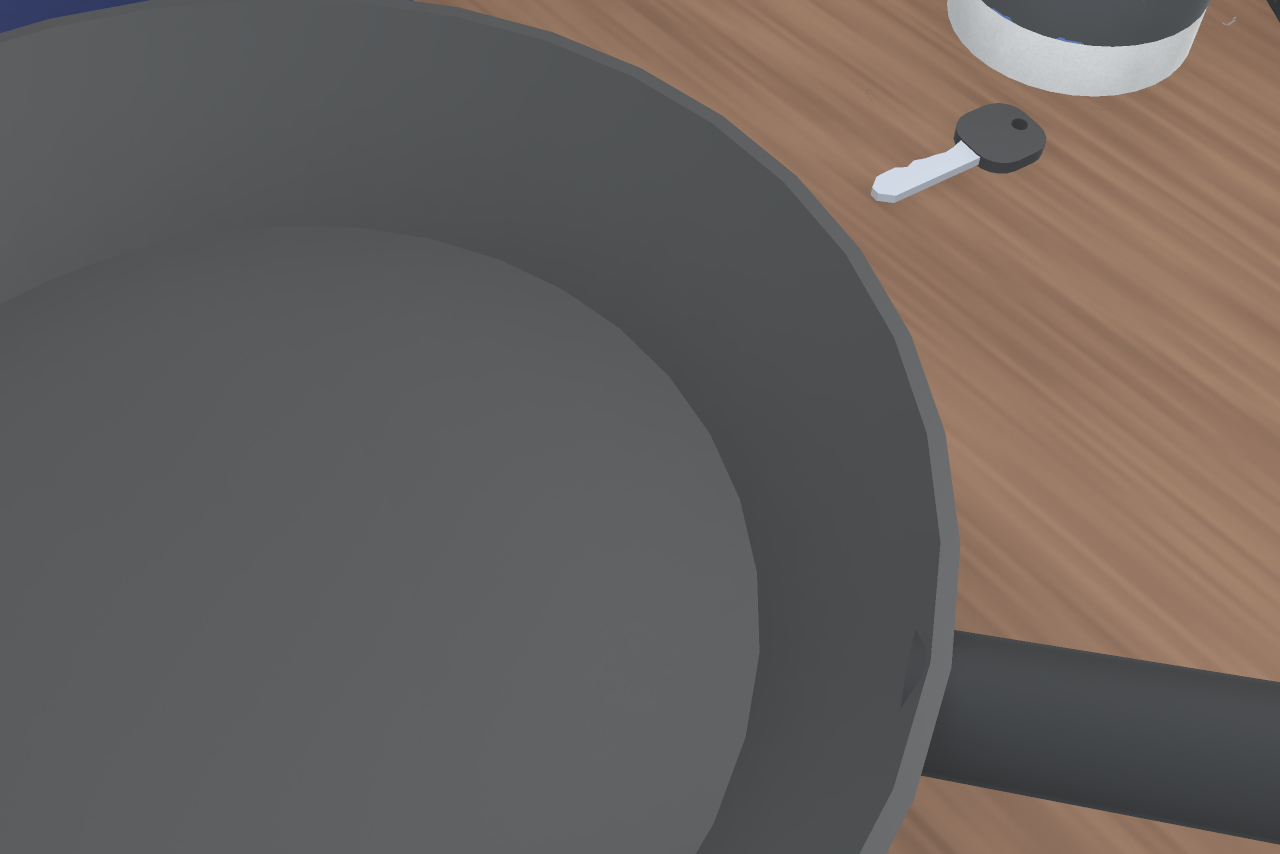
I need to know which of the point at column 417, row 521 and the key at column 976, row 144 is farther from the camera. the key at column 976, row 144
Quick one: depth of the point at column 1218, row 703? approx. 19.0 cm
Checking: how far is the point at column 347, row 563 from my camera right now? approx. 25.6 cm
